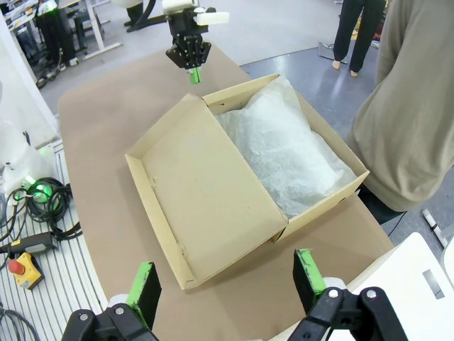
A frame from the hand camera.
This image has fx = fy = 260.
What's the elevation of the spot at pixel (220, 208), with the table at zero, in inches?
2.7 in
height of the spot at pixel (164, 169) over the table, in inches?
1.0 in
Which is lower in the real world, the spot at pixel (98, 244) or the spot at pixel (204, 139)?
The spot at pixel (98, 244)
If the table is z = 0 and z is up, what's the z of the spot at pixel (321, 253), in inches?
0.0 in
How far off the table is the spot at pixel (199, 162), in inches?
3.0 in
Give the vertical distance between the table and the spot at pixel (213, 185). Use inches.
3.0 in
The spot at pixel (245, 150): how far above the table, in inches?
2.7 in
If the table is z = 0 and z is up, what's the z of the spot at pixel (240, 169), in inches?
4.4 in
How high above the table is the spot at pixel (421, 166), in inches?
3.7 in
